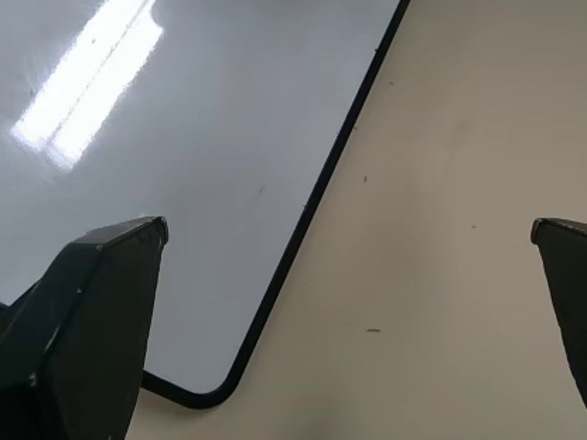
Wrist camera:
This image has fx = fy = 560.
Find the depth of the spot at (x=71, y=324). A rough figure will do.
About 6 centimetres from the camera.
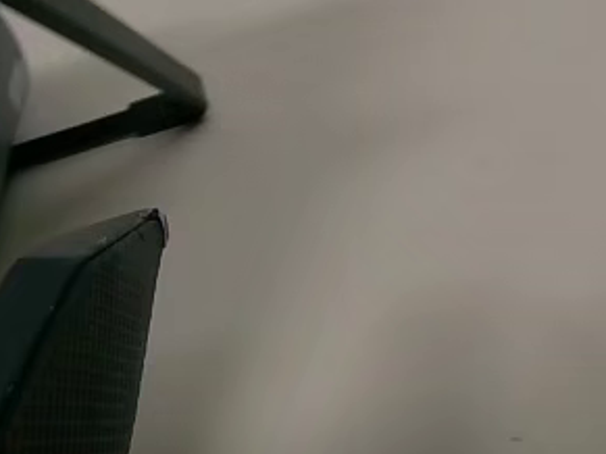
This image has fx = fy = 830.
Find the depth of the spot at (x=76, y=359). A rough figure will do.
About 8 centimetres from the camera.
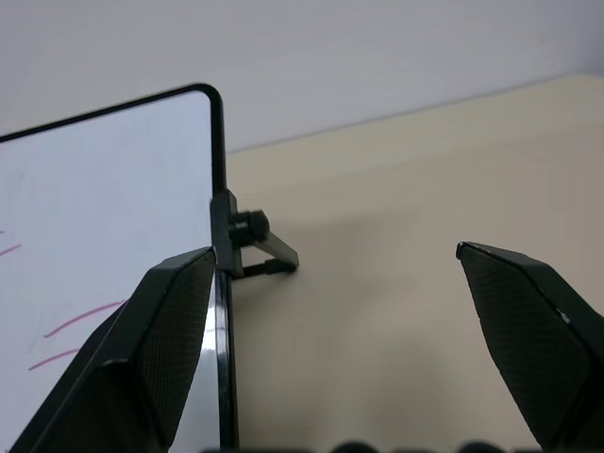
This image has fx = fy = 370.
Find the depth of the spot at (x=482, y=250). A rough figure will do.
About 9 centimetres from the camera.
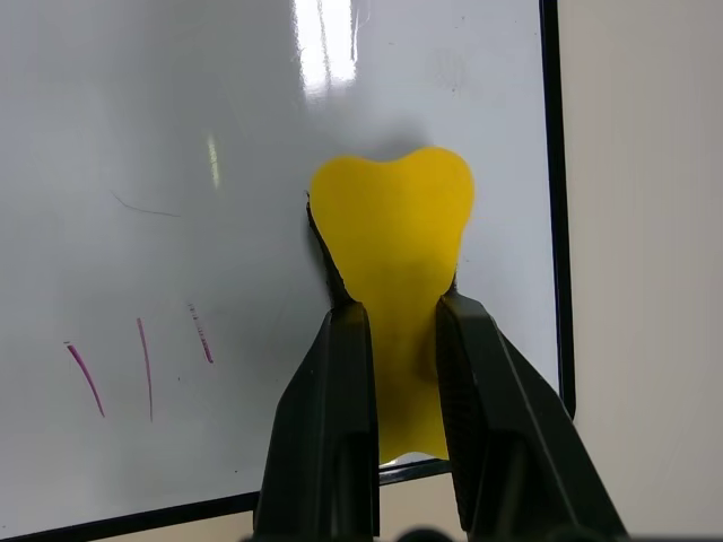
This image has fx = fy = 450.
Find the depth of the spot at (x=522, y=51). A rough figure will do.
About 12 centimetres from the camera.
